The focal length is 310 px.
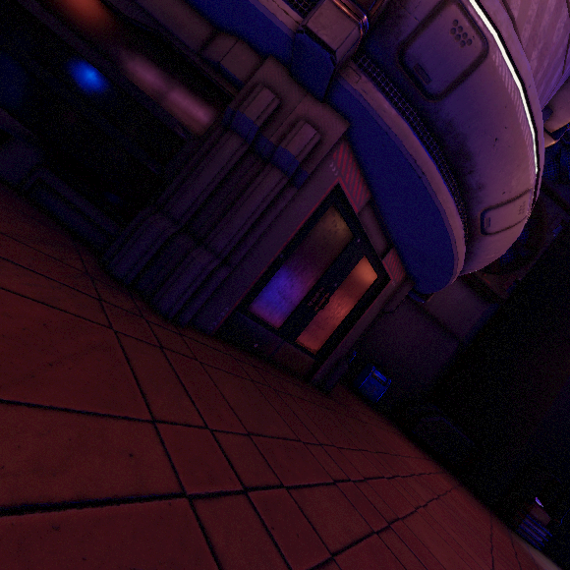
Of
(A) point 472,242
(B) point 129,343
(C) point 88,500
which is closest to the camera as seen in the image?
(C) point 88,500

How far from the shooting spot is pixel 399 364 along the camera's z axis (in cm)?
1230

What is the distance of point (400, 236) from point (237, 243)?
9.58 feet

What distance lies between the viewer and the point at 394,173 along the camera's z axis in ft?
12.4

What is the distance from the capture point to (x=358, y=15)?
111 inches

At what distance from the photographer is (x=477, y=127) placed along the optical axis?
11.0ft

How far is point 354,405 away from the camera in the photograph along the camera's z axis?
8.03 metres

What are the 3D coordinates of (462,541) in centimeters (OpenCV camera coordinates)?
(224, 324, 400)

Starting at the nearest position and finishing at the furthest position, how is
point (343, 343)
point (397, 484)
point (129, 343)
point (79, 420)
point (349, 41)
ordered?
point (79, 420)
point (129, 343)
point (349, 41)
point (397, 484)
point (343, 343)

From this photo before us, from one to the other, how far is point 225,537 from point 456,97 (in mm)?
4009

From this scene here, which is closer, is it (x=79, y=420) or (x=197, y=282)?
(x=79, y=420)

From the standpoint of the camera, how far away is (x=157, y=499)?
125 cm

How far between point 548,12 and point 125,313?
658cm

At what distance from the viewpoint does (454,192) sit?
3968 millimetres

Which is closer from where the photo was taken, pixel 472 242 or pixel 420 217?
pixel 420 217

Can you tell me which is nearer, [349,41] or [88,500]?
[88,500]

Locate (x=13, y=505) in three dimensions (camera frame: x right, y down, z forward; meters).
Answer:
(-0.77, 0.63, 0.88)

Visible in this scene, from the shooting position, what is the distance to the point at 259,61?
11.9 feet

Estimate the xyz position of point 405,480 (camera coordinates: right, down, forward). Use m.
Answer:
(1.81, 2.93, 4.75)

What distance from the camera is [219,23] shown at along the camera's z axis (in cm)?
363

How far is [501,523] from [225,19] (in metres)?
12.4

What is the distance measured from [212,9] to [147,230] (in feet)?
8.49

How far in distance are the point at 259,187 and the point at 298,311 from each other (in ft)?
7.09
